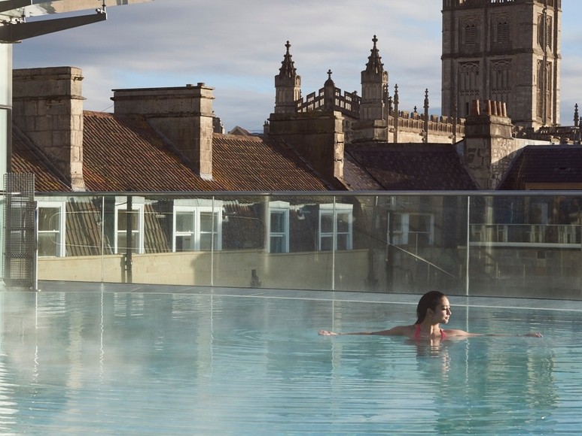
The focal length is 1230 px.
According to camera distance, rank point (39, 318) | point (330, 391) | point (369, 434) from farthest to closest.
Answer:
point (39, 318) → point (330, 391) → point (369, 434)

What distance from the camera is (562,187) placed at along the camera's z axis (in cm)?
6527

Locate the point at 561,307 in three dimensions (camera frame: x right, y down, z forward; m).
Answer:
(3.39, 1.12, 15.35)

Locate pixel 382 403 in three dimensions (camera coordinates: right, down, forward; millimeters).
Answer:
(553, 1117, 7390)

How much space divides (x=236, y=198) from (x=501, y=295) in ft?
14.4

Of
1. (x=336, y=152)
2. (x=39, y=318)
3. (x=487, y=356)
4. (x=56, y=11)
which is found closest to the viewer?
(x=487, y=356)

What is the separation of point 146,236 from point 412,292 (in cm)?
448

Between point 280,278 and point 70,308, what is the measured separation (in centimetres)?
463

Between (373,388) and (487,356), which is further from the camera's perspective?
(487,356)

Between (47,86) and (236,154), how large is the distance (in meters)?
11.3

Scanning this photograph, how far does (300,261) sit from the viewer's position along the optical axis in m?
18.2

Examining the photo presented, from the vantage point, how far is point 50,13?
56.1ft

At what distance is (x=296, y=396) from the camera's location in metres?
7.66

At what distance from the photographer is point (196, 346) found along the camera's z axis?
10.6m

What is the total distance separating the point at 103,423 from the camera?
653 cm

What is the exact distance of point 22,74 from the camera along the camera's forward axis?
37.0 meters

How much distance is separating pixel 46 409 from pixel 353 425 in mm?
1780

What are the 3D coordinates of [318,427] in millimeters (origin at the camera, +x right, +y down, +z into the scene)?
(143, 1109, 6502)

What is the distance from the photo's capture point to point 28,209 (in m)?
17.8

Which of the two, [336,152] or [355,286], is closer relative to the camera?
[355,286]

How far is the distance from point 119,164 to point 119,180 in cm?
106

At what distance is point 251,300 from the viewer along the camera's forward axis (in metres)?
16.2

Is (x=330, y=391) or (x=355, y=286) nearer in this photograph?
(x=330, y=391)
